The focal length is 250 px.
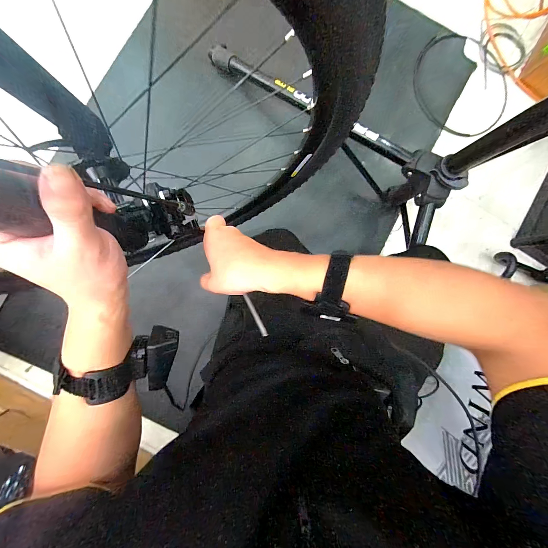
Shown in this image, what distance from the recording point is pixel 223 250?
0.284 meters

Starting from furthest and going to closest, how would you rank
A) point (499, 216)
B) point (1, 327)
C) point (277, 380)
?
point (499, 216), point (1, 327), point (277, 380)

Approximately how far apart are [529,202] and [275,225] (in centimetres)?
87.9

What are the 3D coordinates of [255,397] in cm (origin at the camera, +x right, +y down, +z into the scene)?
(-3.0, 21.0, 43.7)

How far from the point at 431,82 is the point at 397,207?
1.594 ft

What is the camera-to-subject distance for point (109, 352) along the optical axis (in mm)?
231

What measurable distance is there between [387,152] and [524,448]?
0.641 metres

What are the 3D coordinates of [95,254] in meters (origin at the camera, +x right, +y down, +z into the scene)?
(-0.122, -0.013, 0.175)

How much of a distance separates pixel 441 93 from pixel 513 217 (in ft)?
1.618

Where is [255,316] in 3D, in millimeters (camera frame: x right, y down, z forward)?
(-25, 57, 340)

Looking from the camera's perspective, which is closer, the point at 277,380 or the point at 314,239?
the point at 277,380

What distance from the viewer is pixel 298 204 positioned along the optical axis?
0.854 meters

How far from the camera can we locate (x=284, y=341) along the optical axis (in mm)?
449

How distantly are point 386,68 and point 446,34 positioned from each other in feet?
0.756

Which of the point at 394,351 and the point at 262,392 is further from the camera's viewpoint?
the point at 262,392

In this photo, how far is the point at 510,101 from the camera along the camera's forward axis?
87.2cm

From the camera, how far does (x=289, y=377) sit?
0.434 meters

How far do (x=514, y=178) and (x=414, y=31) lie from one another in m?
0.615

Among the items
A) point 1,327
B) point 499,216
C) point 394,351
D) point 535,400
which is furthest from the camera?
point 499,216

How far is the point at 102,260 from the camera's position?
182 millimetres

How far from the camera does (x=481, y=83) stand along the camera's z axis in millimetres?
871

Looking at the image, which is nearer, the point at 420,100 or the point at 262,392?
the point at 262,392

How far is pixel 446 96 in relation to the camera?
0.870 m
